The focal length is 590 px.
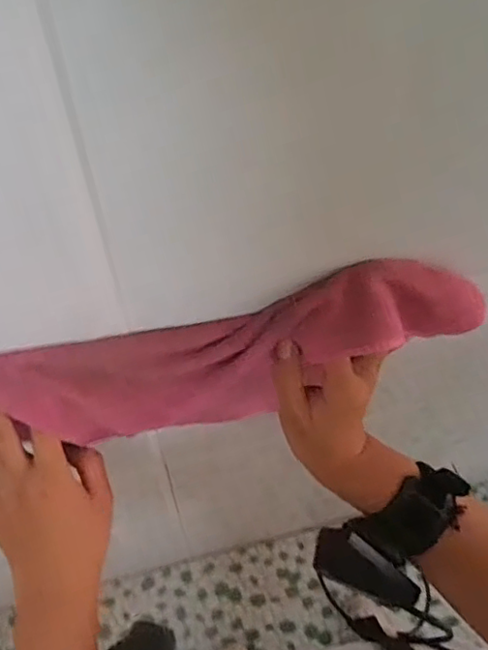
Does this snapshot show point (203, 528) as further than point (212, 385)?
Yes

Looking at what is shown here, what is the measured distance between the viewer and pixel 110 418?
369 mm

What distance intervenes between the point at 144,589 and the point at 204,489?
0.235m

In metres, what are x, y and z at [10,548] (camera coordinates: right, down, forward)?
(-0.140, 0.134, 0.353)

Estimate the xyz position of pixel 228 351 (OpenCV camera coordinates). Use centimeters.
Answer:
(-1.0, 1.6, 35.9)

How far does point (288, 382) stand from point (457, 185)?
42.66 inches

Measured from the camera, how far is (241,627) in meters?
1.215

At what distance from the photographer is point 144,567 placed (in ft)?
4.169

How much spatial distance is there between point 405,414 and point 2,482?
1207 mm

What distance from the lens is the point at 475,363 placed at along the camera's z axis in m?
1.452

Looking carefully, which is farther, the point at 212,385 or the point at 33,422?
the point at 212,385

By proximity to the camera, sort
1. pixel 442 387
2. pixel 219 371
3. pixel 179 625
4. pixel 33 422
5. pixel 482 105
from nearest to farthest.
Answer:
pixel 33 422
pixel 219 371
pixel 482 105
pixel 179 625
pixel 442 387

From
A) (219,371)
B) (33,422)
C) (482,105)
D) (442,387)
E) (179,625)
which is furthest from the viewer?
(442,387)

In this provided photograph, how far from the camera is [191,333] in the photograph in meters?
0.343

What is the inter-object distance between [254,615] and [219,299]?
673 mm

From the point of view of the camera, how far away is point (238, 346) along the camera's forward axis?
14.17 inches

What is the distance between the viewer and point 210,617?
1219mm

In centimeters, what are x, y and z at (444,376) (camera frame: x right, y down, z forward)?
(48.6, 12.5, 144.2)

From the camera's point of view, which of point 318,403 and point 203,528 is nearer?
point 318,403

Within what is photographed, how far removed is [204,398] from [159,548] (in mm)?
1003

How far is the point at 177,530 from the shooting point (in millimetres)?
1304

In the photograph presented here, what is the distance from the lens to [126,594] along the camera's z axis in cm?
123.6

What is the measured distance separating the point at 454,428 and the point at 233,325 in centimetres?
123.0
